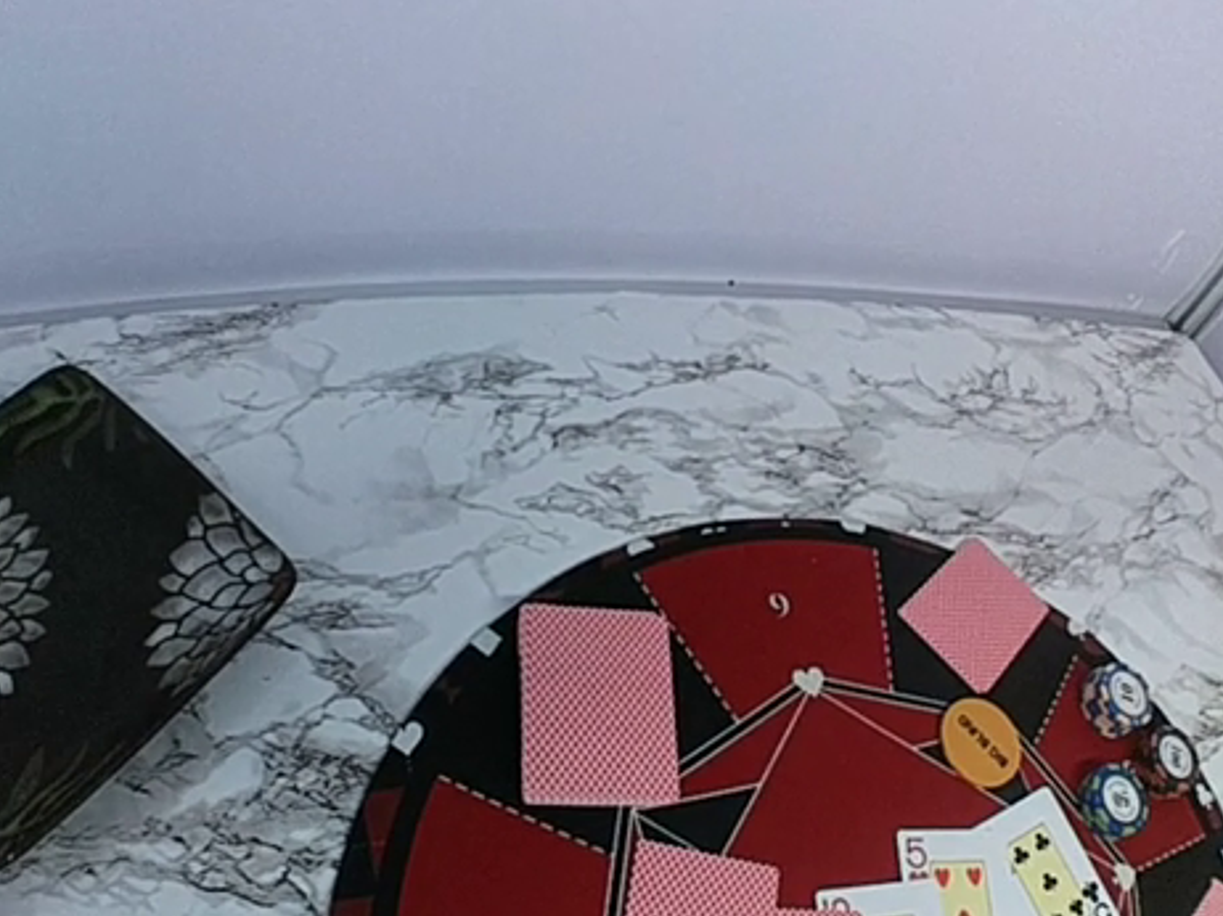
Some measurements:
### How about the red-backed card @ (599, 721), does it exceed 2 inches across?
yes

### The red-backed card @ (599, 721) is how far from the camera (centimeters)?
38.6 centimeters

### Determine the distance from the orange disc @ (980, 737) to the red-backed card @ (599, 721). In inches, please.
7.7 inches

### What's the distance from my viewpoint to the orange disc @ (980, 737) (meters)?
0.429 meters

